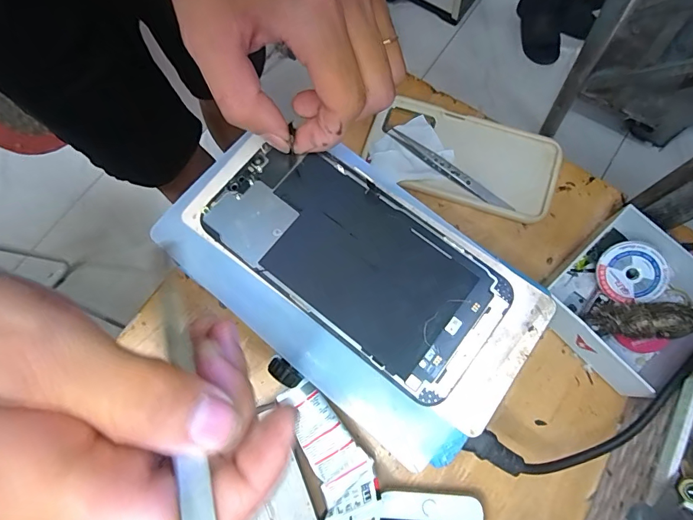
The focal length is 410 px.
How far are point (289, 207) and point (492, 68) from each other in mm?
1243

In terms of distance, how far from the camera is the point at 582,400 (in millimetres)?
303

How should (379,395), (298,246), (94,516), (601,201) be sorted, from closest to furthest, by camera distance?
(94,516) → (379,395) → (298,246) → (601,201)

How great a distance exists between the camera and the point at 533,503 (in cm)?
28.8

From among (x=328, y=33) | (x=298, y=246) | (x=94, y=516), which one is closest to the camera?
(x=94, y=516)

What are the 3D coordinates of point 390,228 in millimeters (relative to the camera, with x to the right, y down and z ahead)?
(24, -17, 214)

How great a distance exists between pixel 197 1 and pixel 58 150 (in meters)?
1.345

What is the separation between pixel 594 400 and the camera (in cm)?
30.1

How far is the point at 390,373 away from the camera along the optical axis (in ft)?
0.637

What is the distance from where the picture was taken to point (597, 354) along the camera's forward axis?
0.284 meters

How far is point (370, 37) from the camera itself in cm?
19.3

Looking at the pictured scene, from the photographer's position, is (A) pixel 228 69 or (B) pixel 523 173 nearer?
(A) pixel 228 69

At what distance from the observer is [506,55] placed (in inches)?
47.84

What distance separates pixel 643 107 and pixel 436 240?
101.8cm

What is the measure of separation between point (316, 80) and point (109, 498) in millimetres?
172

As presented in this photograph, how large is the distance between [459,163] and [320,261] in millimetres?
211

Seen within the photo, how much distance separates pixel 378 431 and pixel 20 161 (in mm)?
1466

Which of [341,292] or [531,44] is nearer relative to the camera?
[341,292]

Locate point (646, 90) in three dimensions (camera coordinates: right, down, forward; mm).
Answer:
(721, -408, 919)

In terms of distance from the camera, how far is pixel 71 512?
107 millimetres

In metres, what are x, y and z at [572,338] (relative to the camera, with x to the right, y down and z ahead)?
(0.173, 0.061, 0.297)

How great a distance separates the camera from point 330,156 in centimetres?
22.7

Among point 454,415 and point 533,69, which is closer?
point 454,415
